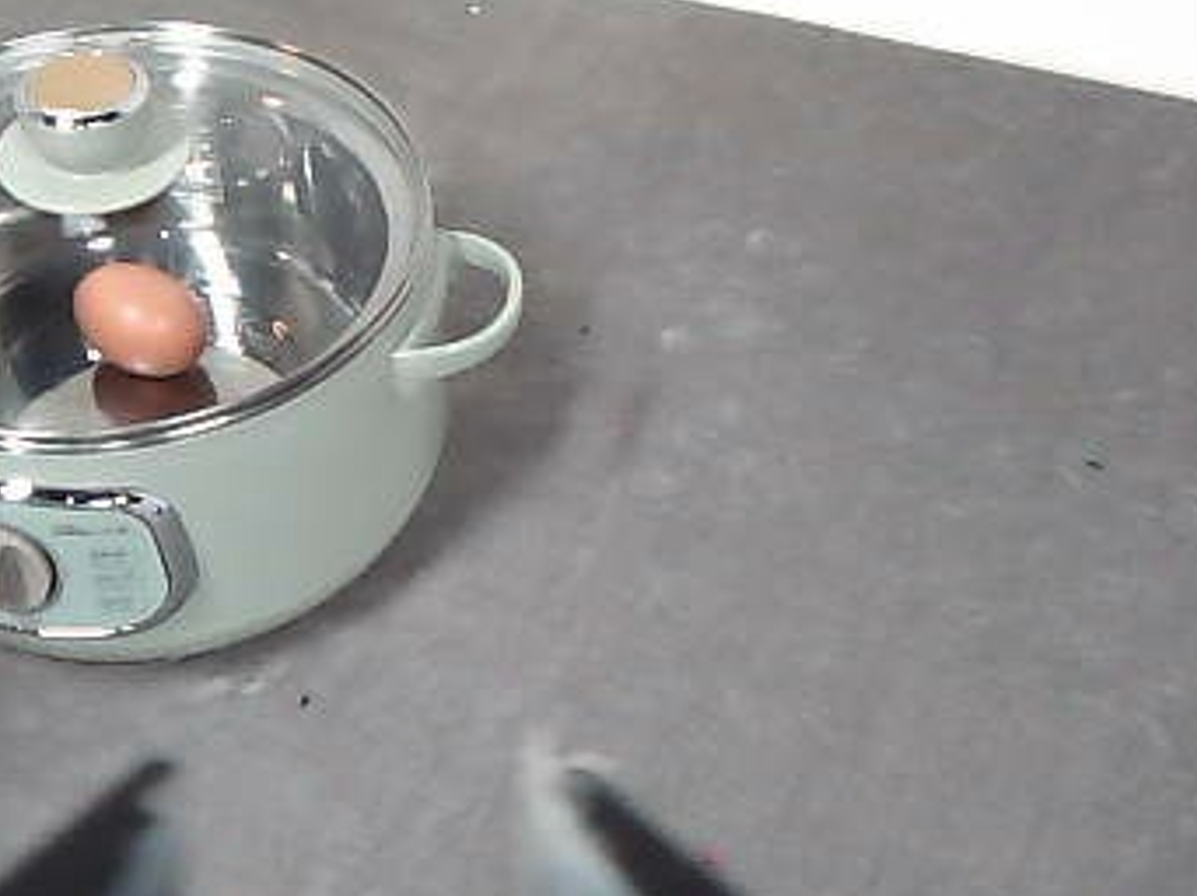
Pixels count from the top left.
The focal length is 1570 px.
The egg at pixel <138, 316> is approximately 49mm in width.
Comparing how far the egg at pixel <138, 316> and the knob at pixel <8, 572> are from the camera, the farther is the egg.
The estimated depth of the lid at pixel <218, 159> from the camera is 635mm.
